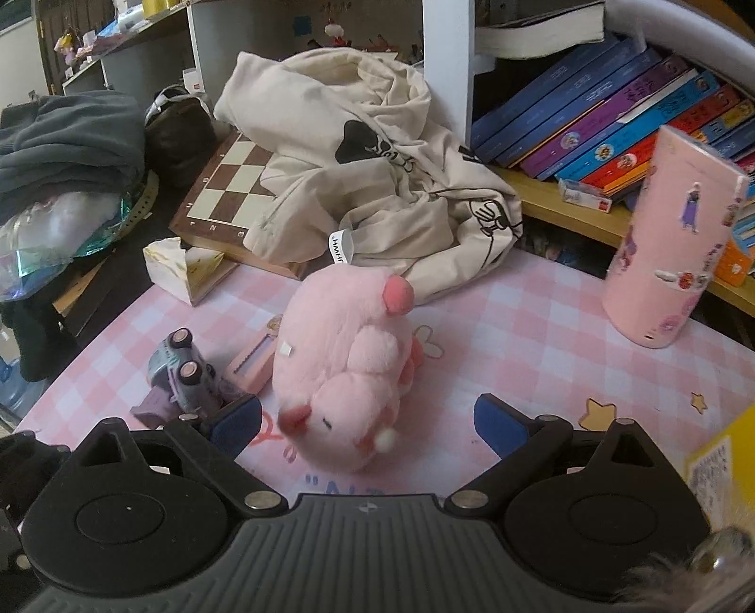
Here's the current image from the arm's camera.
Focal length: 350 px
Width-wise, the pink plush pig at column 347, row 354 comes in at 76 millimeters.
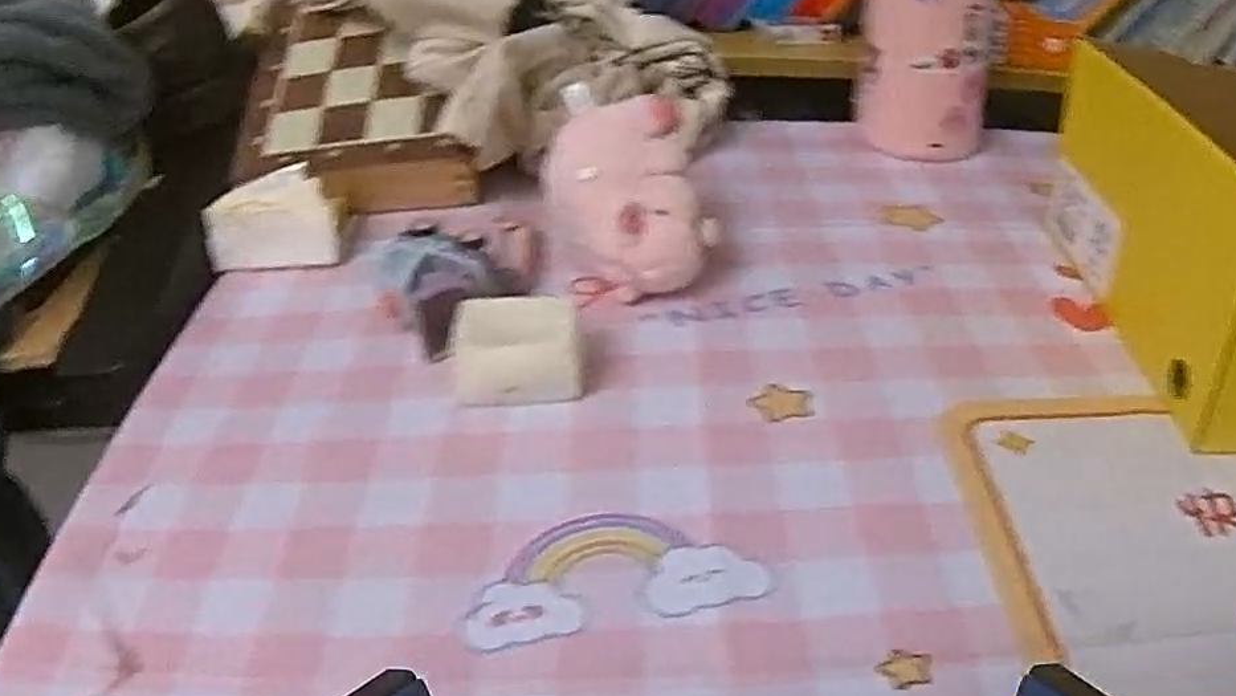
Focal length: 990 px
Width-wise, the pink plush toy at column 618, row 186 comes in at 68 millimeters.
